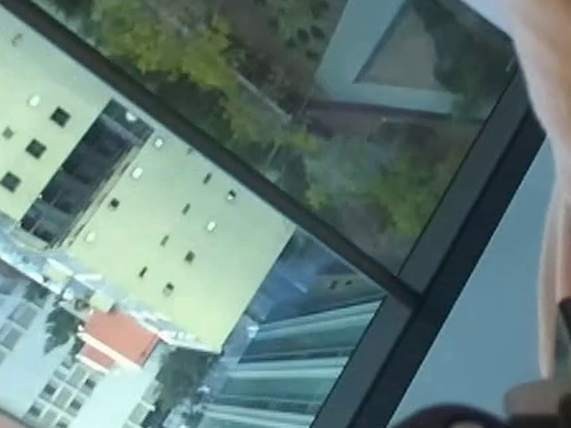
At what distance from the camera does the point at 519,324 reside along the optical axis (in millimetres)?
1467

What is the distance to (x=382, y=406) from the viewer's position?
1.618m

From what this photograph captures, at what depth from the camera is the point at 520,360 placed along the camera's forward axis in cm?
140.7

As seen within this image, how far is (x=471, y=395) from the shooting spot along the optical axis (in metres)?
1.447
